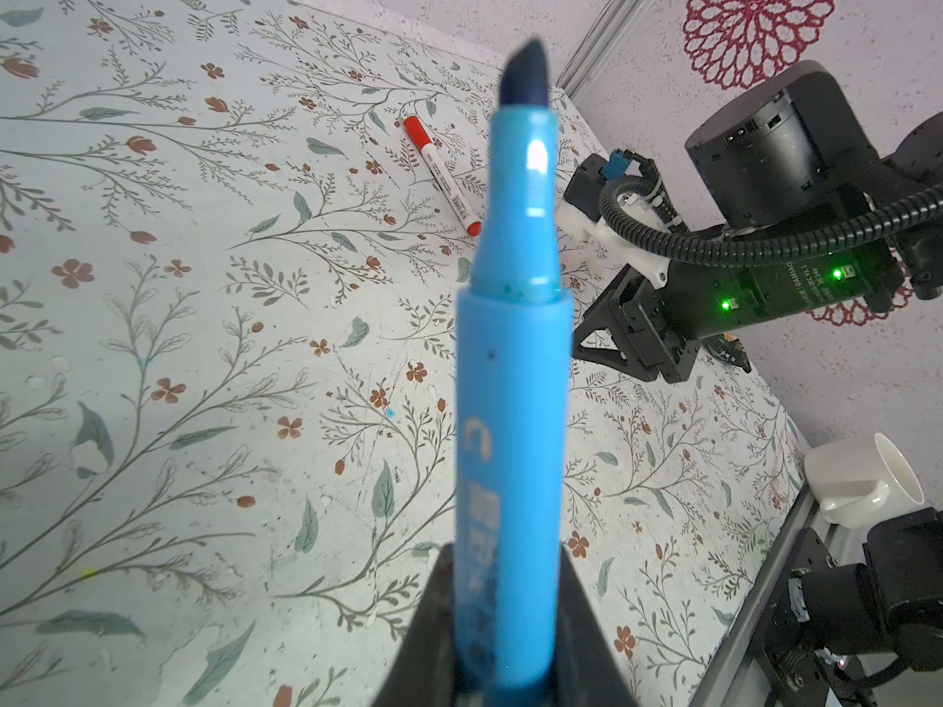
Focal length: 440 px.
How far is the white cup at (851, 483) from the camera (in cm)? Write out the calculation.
Actual size ≈ 11.5 cm
Edges: (815, 496), (908, 464)
Size in pixels = √((908 − 815)² + (496 − 464)²) = 98 px
Distance = focal length × actual size ÷ size in pixels = 440 × 11.5 ÷ 98 = 51.6 cm
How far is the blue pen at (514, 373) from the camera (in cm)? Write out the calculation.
Actual size ≈ 1.4 cm
Edges: (456, 373), (568, 374)
Size in pixels = √((568 − 456)² + (374 − 373)²) = 112 px
Distance = focal length × actual size ÷ size in pixels = 440 × 1.4 ÷ 112 = 5.5 cm
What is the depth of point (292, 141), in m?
0.375
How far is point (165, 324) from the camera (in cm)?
24.8
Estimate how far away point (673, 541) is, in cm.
38.0
